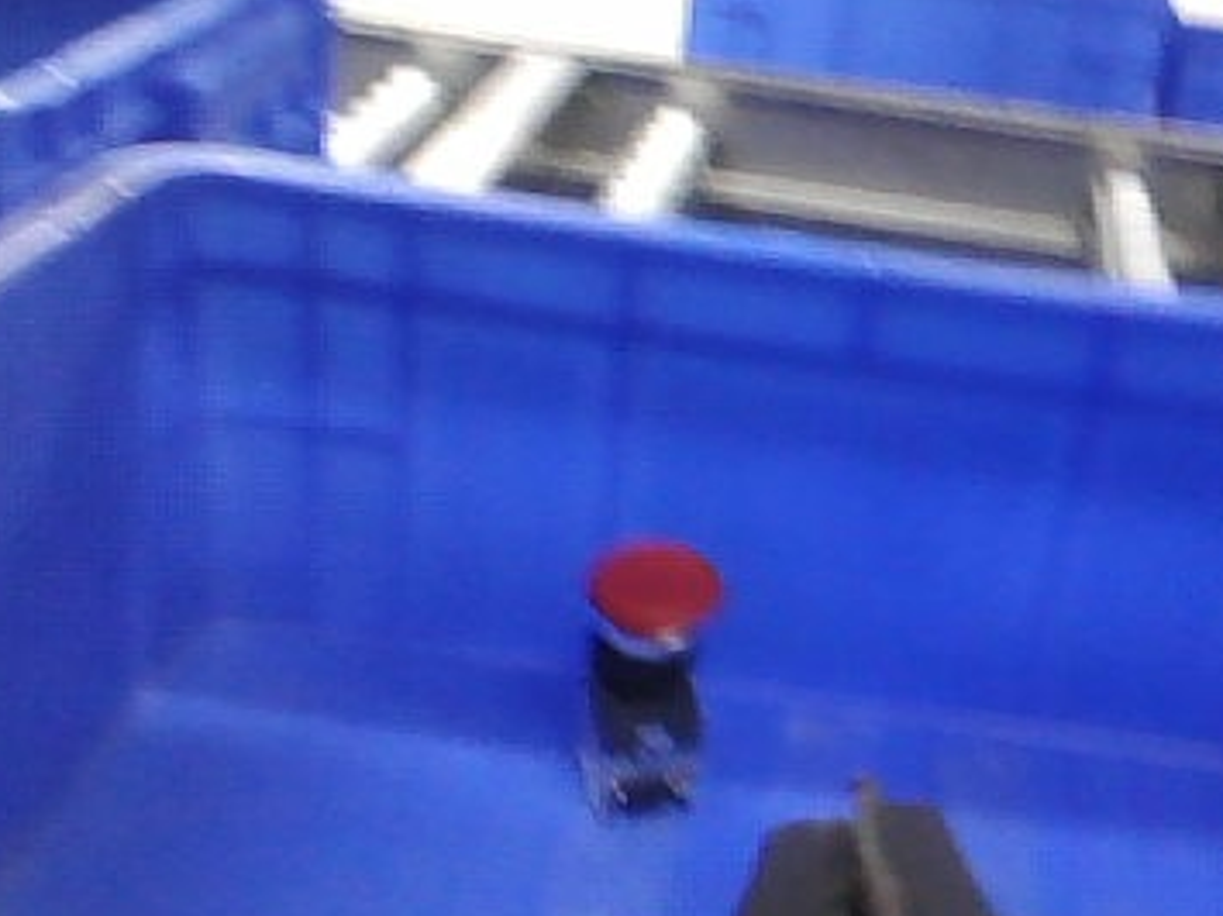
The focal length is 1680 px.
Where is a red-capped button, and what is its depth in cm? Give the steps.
Pixel: (652, 587)
Endpoints: (590, 588), (721, 588)
Apparent size = 721 - 590 = 131 px
Actual size ~ 3.5 cm
Depth = focal length * actual size / apparent size = 1680 * 3.5 / 131 = 44.9 cm
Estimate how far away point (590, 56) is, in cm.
100.6
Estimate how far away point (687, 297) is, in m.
0.463
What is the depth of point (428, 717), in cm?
49.9
